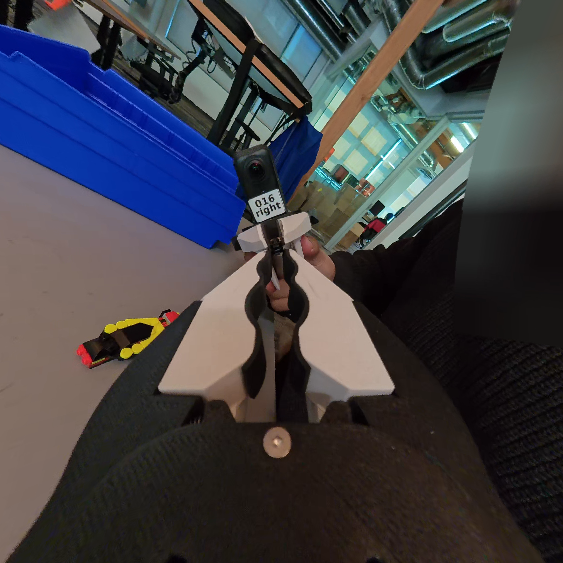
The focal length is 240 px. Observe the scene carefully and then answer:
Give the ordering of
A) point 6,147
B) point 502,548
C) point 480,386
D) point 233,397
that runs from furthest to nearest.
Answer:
point 6,147 → point 480,386 → point 233,397 → point 502,548

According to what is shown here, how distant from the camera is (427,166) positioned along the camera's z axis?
381.3 centimetres

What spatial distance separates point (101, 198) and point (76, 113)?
9.1cm

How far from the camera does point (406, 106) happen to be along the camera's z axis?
4461 mm

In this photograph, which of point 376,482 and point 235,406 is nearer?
point 376,482

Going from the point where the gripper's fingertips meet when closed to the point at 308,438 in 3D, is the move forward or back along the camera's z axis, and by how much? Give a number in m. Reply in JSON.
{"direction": "back", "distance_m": 0.102}

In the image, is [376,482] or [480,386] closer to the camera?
[376,482]

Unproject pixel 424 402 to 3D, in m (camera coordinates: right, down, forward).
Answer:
(0.037, 0.032, 0.062)

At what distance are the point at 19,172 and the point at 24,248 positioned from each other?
0.121 m

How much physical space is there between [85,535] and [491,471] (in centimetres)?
20.8

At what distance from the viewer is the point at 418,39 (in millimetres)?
2904

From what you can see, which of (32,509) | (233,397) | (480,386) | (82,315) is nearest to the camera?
(233,397)

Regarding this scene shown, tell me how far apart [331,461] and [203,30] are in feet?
6.393

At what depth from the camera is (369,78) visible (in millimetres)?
2211

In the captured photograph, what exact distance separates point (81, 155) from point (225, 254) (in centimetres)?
21.5

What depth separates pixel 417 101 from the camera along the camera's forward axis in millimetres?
3480

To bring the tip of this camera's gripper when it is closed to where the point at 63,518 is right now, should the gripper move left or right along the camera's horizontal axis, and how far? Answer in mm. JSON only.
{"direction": "left", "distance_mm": 40}

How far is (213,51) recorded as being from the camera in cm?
140.5

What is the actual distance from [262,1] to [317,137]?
220.36 inches

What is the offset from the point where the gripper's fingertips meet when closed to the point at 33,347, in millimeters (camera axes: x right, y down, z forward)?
(-167, 59, 6)

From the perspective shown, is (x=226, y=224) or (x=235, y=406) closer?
(x=235, y=406)

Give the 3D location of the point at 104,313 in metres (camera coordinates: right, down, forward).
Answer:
(-0.153, 0.027, 0.205)

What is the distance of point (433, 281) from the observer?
0.894 feet

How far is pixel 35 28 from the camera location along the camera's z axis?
1.914 m

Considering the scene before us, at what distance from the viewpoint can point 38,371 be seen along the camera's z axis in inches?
5.99

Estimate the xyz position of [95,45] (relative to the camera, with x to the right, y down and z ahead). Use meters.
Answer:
(-1.601, -2.024, 2.029)

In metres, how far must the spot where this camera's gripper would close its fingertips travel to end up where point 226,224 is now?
0.226
